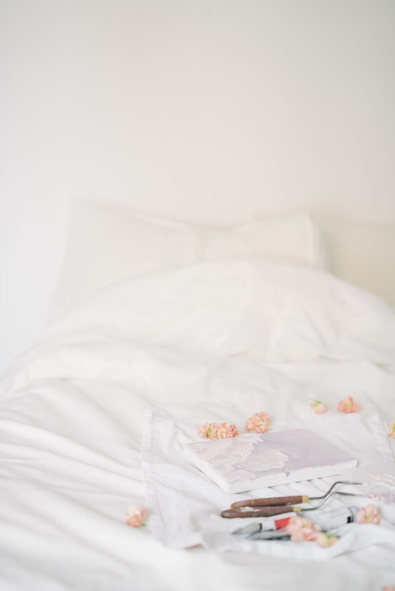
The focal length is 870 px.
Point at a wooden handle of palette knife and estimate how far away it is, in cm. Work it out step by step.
Location: (259, 511)
Endpoints: (220, 515), (299, 508)
Span in pixels = √((299 - 220)² + (515 - 508)²) = 79 px
Actual span ≈ 10.4 cm
Depth = focal length × actual span / span in pixels = 870 × 10.4 / 79 = 114.5 cm
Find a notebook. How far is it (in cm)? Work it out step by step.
Location: (267, 458)
Endpoints: (190, 461), (352, 457)
Span in pixels = √((352 - 190)² + (461 - 457)²) = 162 px
Actual span ≈ 24.3 cm
Depth = focal length × actual span / span in pixels = 870 × 24.3 / 162 = 130.5 cm
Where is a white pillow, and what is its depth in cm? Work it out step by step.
Location: (170, 246)
Endpoints: (66, 253), (319, 236)
Span in pixels = √((319 - 66)² + (253 - 236)²) = 254 px
Actual span ≈ 63.7 cm
Depth = focal length × actual span / span in pixels = 870 × 63.7 / 254 = 218.2 cm
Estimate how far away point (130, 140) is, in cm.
240.1
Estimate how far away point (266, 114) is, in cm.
247.2
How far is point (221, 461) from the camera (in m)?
1.284
